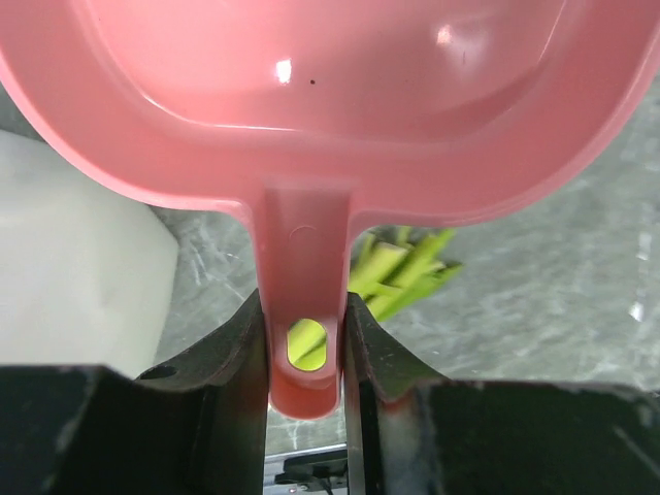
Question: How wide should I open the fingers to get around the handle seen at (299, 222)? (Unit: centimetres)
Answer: 2.5 cm

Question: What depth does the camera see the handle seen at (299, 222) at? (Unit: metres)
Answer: Maybe 0.108 m.

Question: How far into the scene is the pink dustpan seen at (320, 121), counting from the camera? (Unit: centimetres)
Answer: Somewhere near 12.0 cm.

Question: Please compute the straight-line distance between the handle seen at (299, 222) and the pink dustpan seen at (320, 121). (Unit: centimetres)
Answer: Just about 3.3 cm.

